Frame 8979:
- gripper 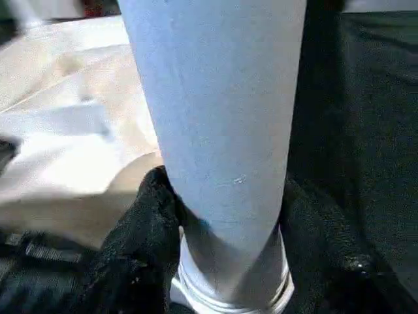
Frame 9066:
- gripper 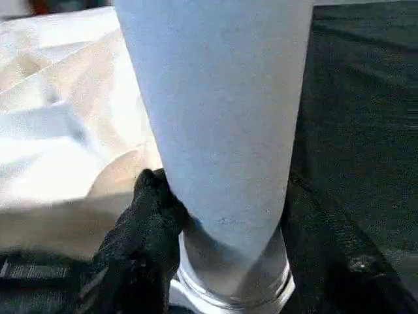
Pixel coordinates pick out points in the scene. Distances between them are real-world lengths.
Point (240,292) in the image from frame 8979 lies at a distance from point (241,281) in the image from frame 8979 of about 0.8 centimeters.
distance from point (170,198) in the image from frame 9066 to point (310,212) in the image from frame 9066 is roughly 4.5 centimeters
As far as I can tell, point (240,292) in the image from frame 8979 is 10.6 centimeters from the camera.
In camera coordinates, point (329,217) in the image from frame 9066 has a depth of 7.6 centimeters.
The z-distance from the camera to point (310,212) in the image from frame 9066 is 8.0 centimeters.
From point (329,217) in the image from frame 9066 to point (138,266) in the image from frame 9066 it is 5.5 centimeters.
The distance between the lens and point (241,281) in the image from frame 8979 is 10.2 centimeters.
